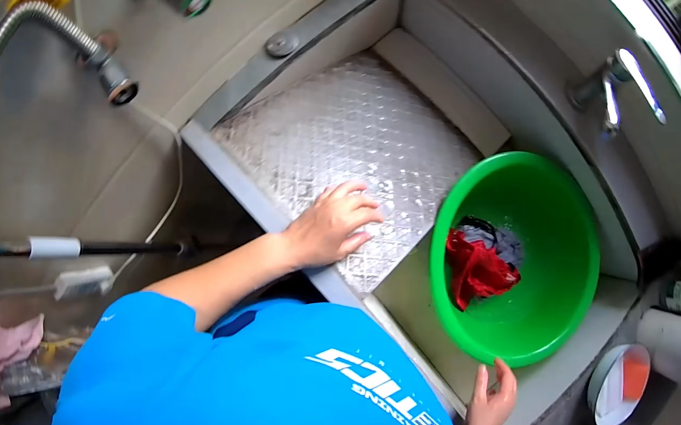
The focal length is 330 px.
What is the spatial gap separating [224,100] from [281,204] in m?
0.189

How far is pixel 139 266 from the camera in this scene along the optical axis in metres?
0.697

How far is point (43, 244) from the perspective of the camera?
0.936 ft

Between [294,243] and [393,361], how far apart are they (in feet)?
0.596

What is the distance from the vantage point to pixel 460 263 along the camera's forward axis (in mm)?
597

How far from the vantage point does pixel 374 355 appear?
27.3cm

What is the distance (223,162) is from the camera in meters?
0.461

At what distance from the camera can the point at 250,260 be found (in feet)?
1.232

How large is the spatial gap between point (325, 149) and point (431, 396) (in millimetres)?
384

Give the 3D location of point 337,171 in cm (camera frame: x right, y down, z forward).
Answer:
(-0.4, -6.3, 51.0)

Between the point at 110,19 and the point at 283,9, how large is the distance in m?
0.276

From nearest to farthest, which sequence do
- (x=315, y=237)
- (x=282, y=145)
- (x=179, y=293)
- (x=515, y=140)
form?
(x=179, y=293) → (x=315, y=237) → (x=282, y=145) → (x=515, y=140)

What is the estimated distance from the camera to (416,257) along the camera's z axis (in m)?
0.662

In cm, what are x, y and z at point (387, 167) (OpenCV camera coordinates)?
(7.8, -7.4, 53.9)

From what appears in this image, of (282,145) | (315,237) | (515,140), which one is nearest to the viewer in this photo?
(315,237)

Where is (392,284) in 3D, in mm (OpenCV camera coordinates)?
(109, 145, 666)

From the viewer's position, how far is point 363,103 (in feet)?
1.916

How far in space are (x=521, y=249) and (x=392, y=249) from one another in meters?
0.343

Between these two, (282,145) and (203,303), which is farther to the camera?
(282,145)

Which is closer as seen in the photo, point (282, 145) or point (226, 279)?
point (226, 279)

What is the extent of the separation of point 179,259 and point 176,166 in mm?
293

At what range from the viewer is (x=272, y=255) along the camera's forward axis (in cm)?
38.3
